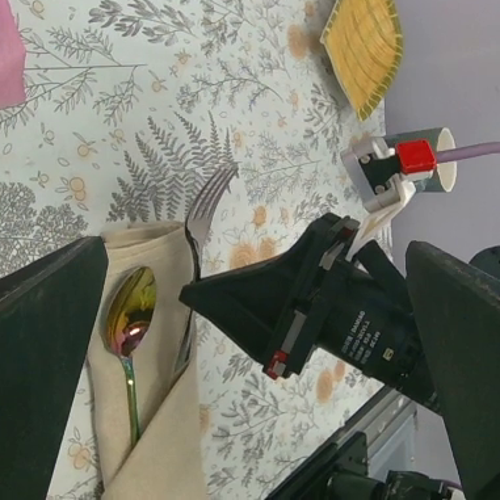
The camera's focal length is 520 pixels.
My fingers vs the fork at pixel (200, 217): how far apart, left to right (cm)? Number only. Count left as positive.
4.9

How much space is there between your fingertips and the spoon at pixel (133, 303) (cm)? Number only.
21.8

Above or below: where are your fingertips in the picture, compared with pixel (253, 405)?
above

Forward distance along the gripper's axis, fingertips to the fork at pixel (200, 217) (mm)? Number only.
176

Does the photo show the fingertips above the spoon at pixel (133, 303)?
yes

